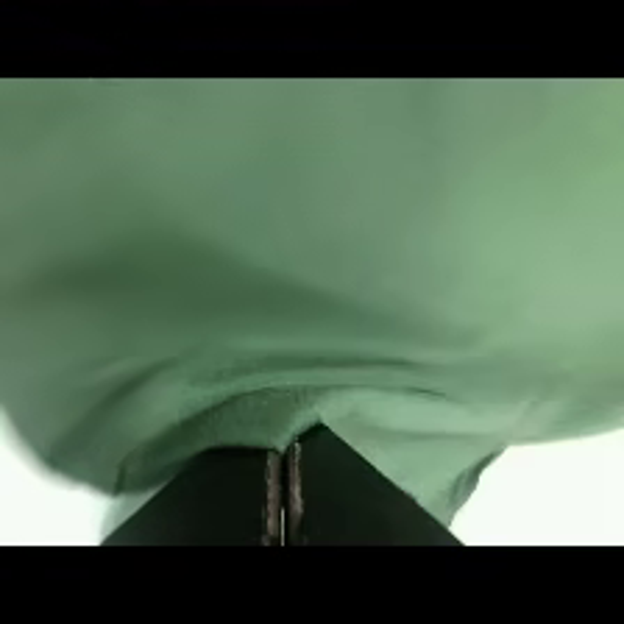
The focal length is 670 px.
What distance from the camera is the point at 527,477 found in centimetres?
34.8

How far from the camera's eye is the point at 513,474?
0.34 meters

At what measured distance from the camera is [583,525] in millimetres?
432

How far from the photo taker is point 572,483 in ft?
1.27

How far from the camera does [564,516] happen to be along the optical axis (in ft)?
1.32

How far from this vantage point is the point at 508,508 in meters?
0.35

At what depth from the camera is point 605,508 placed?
1.445 ft

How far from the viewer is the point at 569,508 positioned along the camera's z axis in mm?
404

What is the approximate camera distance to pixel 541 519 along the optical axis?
0.38 metres
